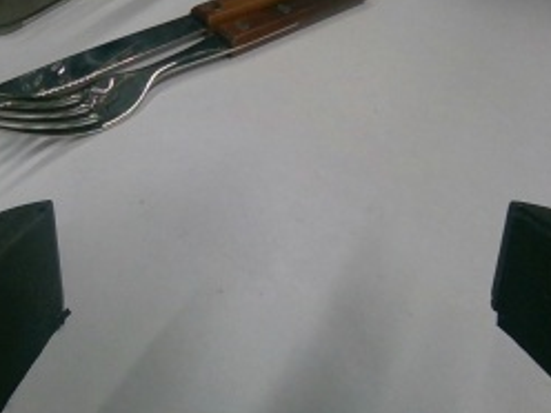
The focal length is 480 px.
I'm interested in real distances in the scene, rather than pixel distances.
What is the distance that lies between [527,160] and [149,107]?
15.0cm

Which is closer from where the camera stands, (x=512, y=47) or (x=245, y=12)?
(x=245, y=12)

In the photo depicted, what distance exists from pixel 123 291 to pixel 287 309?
1.82 inches

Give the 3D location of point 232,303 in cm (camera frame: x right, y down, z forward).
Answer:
(-1.2, 2.7, 13.5)

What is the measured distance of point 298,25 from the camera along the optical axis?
8.70 inches

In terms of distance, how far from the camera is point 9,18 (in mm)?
184

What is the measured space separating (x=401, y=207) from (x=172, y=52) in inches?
4.36

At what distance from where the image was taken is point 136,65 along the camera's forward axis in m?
0.186

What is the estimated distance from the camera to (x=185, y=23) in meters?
0.202

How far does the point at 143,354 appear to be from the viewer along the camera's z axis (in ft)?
0.400

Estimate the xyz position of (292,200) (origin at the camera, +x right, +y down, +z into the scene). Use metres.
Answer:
(0.005, -0.002, 0.163)

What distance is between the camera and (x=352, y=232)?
160 millimetres

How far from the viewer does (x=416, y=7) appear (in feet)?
0.855

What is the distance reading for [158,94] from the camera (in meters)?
0.181

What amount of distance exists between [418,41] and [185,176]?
0.482ft

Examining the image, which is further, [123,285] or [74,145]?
[74,145]

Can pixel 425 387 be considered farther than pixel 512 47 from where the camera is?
No
